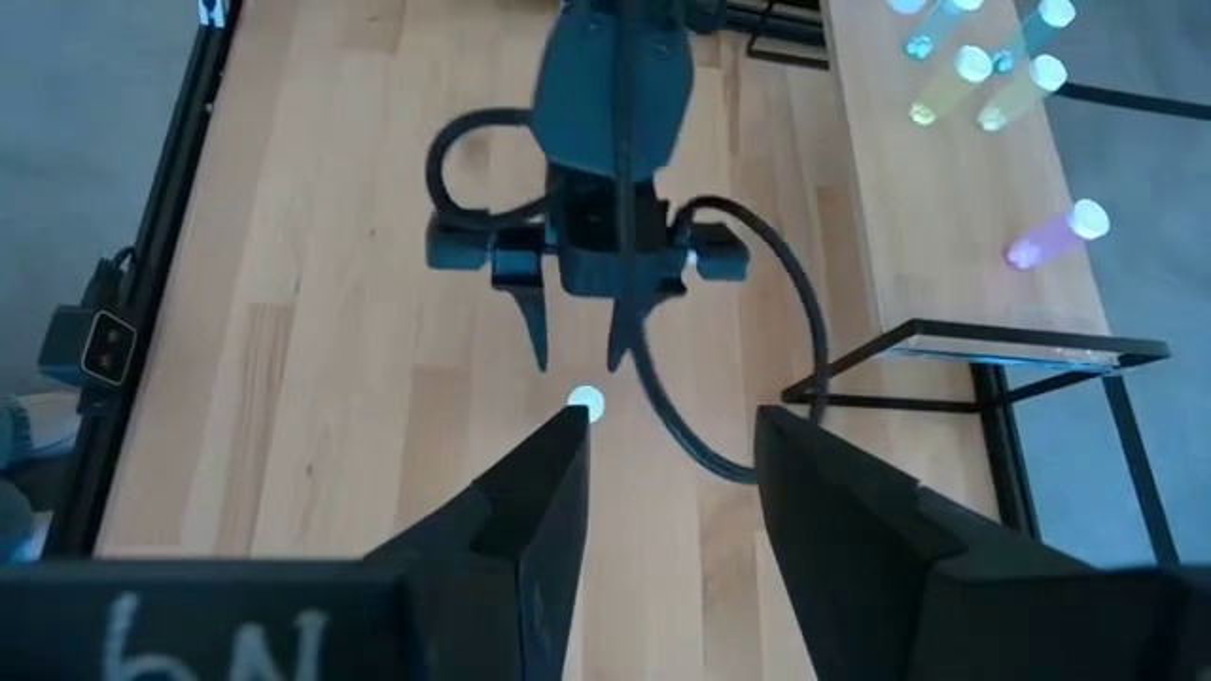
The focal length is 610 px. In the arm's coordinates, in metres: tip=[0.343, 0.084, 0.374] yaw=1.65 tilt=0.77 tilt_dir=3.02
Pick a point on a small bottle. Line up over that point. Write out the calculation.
Small bottle: at (1079, 226)
Going straight down, the gripper lands at: (520, 548)
Offset right in the image ≈ 0.347 m
Offset up in the image ≈ 0.197 m
Image right, in the arm's axes = (cos(yaw), sin(yaw)) = (cos(1.65), sin(1.65)) = (-0.079, 0.997)
Image up, in the arm's axes = (-sin(yaw), cos(yaw)) = (-0.997, -0.079)
Move = offset right * image right + offset up * image up = 0.347 * (-0.079, 0.997) + 0.197 * (-0.997, -0.079) = (-0.224, 0.330) m
New position = tip + move = (0.343, 0.084) + (-0.224, 0.330) = (0.119, 0.414) m
Distance to move = sqrt((-0.224)^2 + 0.330^2) = 0.399 m
Lined up before moving (within 0.02 m)? 0.399 >= 0.02, so no
